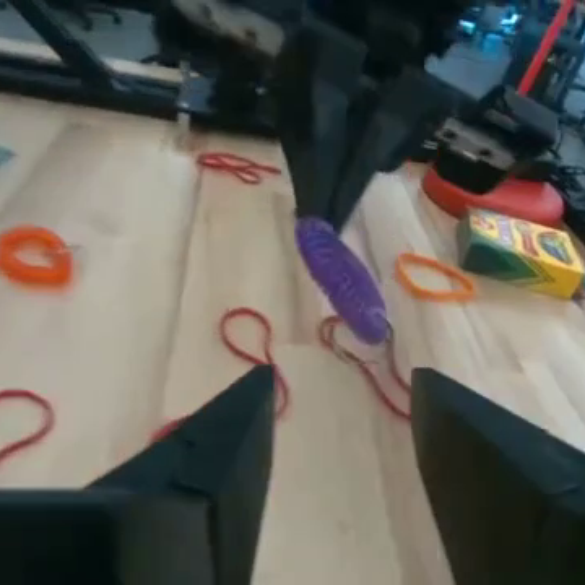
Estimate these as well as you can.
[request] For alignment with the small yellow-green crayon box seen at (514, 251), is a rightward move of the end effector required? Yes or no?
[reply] yes
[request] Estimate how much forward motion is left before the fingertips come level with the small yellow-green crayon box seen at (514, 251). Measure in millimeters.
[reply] Roughly 320 millimeters ahead of the tips.
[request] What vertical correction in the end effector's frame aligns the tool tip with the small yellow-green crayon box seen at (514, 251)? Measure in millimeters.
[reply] Move the gripper 62 millimeters down.
